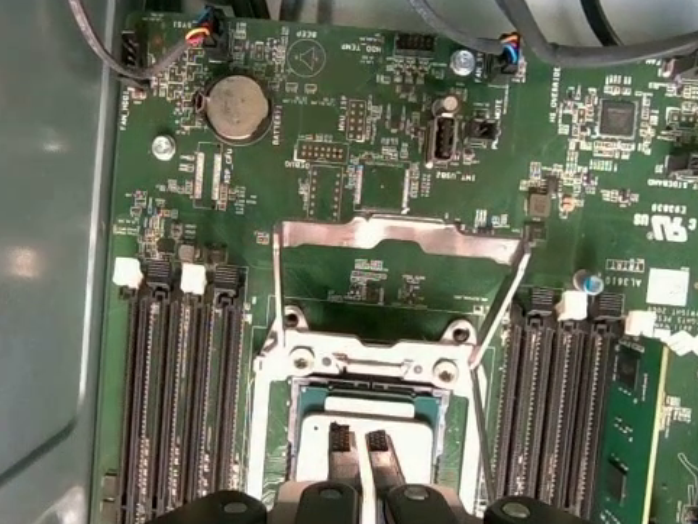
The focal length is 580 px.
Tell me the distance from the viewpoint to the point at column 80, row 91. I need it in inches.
6.6

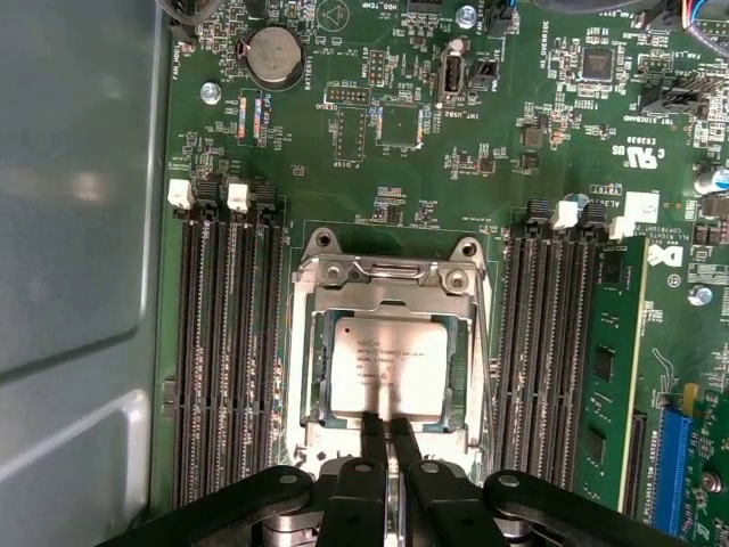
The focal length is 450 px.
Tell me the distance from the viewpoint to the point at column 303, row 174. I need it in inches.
6.9

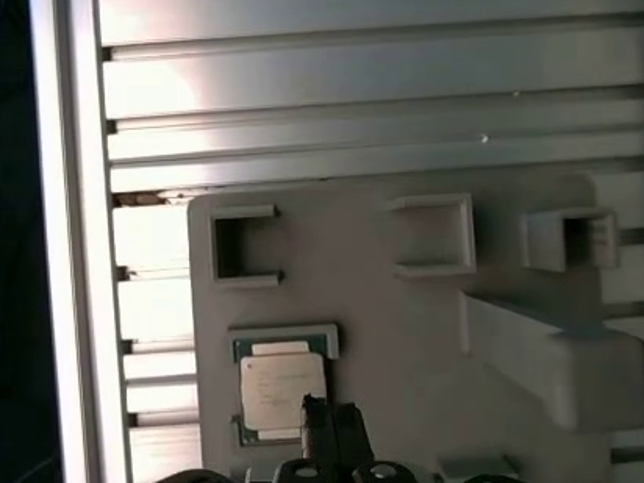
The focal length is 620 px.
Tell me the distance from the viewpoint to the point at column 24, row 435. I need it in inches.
45.1

